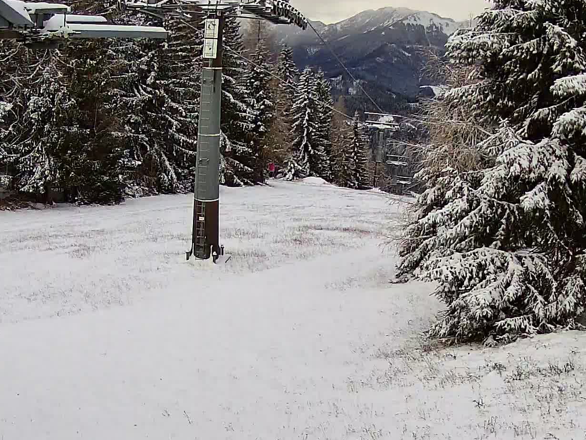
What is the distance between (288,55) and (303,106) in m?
7.40

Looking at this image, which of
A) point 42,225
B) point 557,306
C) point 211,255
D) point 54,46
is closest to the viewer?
point 54,46

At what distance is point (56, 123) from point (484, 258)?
97.6 feet

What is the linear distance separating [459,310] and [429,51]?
9073 millimetres

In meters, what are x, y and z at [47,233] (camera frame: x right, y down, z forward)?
(-9.93, 0.64, 28.01)

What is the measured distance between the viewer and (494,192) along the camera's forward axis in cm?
1196

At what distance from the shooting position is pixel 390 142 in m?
20.0

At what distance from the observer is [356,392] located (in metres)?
11.0

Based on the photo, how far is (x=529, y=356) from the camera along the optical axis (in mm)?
10707

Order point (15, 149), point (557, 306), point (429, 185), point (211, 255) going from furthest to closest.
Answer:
point (15, 149) > point (211, 255) > point (429, 185) > point (557, 306)

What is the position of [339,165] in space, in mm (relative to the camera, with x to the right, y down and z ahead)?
(5811, -6508, 79303)

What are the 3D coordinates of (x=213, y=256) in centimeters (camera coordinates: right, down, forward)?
(-251, 121, 2160)

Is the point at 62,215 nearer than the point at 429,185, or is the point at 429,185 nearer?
the point at 429,185

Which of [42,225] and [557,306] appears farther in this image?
[42,225]

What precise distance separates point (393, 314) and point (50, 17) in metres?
11.4

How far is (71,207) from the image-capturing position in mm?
37752

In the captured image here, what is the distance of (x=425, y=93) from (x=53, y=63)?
2135cm

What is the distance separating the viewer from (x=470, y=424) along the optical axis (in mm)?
8754

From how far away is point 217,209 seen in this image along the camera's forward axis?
21.5 meters

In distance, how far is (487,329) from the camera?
40.6ft

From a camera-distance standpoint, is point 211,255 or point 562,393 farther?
point 211,255

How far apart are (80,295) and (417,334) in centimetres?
900

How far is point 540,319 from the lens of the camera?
11.9m
